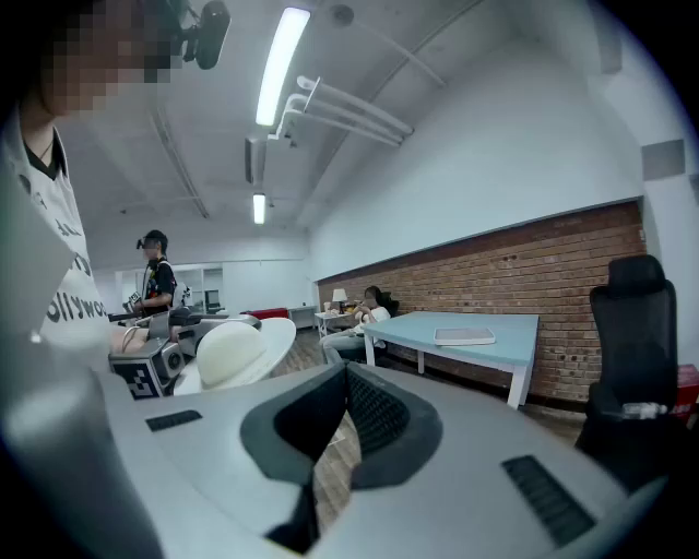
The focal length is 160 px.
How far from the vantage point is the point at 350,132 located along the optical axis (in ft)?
5.511

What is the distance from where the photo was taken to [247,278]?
417.9cm

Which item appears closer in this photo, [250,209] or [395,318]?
[395,318]

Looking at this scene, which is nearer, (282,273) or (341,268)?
(341,268)

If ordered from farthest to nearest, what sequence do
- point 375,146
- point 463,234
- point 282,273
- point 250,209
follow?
1. point 282,273
2. point 250,209
3. point 375,146
4. point 463,234

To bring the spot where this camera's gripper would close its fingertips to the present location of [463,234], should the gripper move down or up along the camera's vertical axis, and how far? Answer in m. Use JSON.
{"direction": "up", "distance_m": 0.453}

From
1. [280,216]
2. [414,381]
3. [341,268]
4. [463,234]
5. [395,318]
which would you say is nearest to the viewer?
[414,381]

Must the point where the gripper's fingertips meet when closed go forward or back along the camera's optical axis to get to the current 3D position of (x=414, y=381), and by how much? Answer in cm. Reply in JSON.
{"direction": "back", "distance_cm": 2.5}

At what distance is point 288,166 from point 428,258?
261.1cm

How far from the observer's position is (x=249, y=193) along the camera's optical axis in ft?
9.740

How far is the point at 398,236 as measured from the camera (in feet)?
6.030

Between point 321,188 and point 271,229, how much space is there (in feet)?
7.598

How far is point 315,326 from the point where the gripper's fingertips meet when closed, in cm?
514.3

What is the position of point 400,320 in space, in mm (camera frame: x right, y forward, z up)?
(485, 1506, -362)

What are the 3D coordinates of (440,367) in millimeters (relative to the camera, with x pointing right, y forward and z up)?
(998, 1548, -929)

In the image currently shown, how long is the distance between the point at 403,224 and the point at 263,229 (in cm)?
417.0

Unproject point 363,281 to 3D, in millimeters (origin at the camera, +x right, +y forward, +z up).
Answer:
(241, 2841, 21)

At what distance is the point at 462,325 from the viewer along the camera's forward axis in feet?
3.293

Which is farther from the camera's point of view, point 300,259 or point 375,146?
point 300,259

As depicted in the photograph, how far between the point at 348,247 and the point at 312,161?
158.2cm

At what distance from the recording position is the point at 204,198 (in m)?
2.684

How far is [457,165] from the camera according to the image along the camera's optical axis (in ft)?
3.569

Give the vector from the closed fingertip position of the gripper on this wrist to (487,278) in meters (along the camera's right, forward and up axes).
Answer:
(1.164, 1.034, 0.082)

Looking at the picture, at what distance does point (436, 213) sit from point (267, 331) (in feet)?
5.400

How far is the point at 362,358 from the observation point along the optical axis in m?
1.702

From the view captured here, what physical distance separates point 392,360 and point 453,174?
2385 mm

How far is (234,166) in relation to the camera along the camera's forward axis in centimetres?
208.3
